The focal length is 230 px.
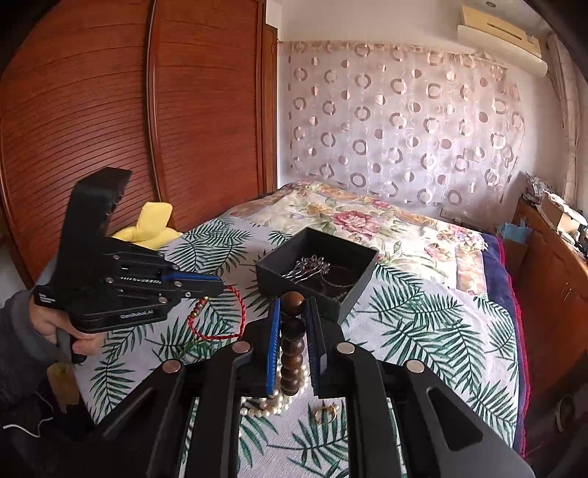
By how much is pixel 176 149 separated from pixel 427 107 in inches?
73.29

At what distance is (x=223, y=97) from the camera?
3.101ft

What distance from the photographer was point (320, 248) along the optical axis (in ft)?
1.220

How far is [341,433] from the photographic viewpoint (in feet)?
0.522

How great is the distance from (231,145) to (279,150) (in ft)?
4.240

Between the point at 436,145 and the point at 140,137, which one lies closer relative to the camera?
the point at 140,137

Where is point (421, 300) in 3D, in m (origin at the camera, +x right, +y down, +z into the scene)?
(0.198, 0.081, 0.303)

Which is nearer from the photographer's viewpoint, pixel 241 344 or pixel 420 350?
pixel 241 344

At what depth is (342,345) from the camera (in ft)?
0.258

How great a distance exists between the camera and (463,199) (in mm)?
1543

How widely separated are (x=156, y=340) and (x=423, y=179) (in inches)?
82.58

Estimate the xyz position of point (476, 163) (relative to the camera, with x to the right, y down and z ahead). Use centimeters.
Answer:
(154.5, -71.3, 133.1)

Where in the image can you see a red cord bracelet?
[217,320]

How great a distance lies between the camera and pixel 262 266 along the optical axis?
11.48 inches

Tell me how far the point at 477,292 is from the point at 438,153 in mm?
1387

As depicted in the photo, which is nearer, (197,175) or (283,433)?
(283,433)

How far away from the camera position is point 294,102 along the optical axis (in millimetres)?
1940

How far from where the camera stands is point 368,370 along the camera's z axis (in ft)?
0.213
